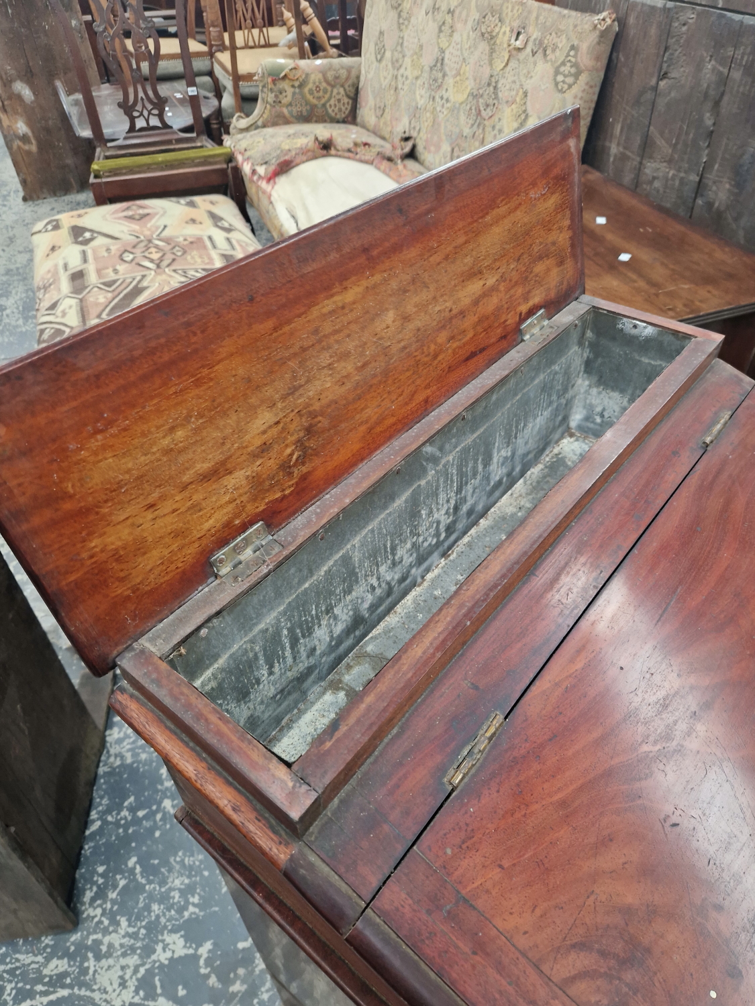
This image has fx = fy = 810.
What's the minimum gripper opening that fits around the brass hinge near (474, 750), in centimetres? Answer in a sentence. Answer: The real-world width of the brass hinge near (474, 750) is close to 1.6 centimetres.
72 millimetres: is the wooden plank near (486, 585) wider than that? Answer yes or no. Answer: no
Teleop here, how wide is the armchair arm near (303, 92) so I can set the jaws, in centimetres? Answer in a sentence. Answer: The breadth of the armchair arm near (303, 92) is about 17.8 centimetres.
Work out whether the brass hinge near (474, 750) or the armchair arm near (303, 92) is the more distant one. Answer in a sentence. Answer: Comparing how far the brass hinge near (474, 750) and the armchair arm near (303, 92) are from the camera, the farther is the armchair arm.
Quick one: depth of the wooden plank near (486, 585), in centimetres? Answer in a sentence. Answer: The distance from the camera to the wooden plank near (486, 585) is 76.6 centimetres.
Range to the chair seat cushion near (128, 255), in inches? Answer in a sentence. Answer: The z-distance from the camera to the chair seat cushion near (128, 255) is 61.4 inches.
